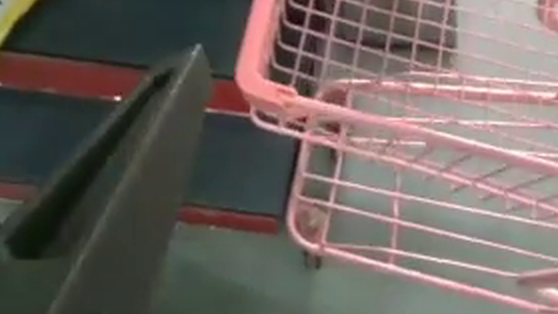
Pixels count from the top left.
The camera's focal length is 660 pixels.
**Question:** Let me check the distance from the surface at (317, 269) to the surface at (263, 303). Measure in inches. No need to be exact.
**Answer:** about 4 in

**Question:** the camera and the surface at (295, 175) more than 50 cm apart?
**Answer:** yep

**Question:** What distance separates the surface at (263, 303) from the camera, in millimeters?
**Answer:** about 1133 mm

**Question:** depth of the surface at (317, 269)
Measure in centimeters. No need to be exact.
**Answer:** about 114 cm

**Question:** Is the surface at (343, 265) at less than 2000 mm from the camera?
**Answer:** yep

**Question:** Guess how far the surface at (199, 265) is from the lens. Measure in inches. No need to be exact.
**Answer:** about 45 in

